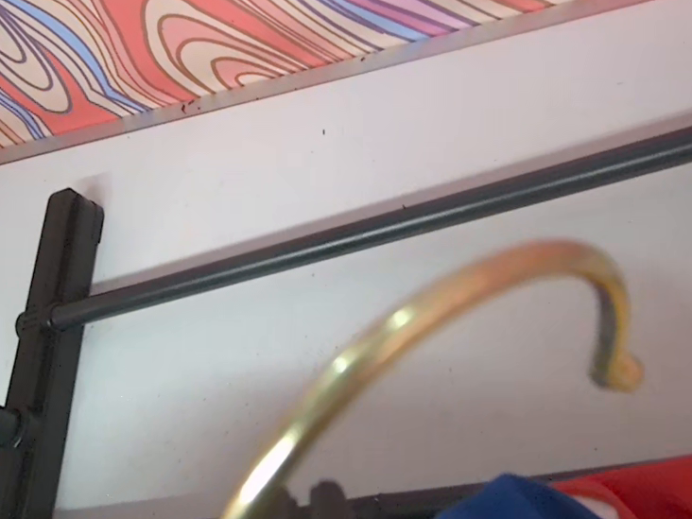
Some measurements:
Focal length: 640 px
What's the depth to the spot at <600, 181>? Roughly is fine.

It's about 39 centimetres away.

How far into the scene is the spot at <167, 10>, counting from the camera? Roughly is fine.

53 centimetres, roughly.

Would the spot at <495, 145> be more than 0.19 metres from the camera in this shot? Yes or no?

yes

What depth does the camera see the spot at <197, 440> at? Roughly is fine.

Approximately 44 centimetres.

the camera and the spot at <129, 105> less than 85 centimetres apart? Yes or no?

yes

